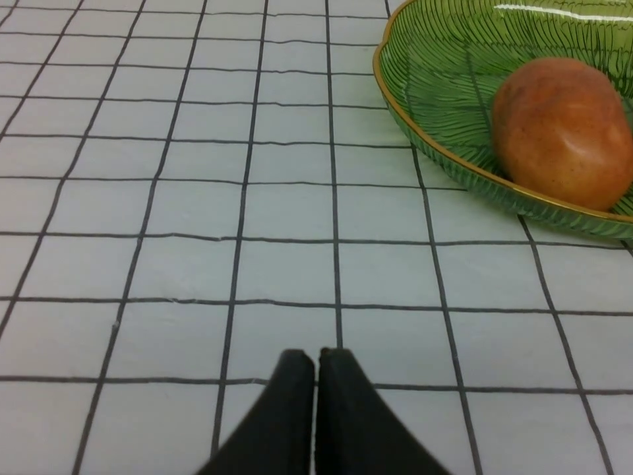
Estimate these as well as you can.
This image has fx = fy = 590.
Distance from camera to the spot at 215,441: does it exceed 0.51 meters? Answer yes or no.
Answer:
No
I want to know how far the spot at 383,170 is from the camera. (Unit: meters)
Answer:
I'd say 0.33 meters.
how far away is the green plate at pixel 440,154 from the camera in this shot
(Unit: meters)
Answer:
The green plate at pixel 440,154 sits about 0.29 meters away.
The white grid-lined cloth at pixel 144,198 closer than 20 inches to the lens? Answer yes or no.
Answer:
Yes
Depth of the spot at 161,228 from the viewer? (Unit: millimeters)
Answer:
Its depth is about 289 millimeters.
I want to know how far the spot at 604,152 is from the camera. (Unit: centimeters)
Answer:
Its depth is about 27 centimeters.
